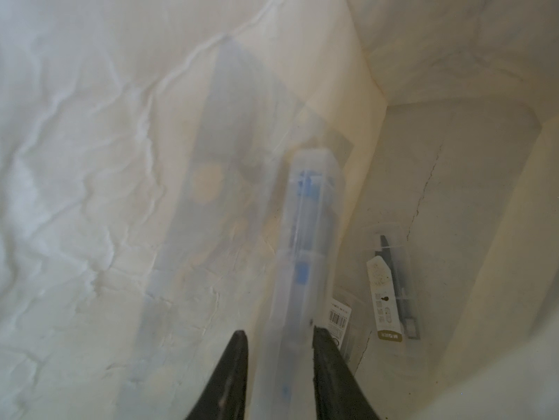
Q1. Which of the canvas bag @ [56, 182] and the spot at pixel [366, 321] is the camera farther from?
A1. The spot at pixel [366, 321].

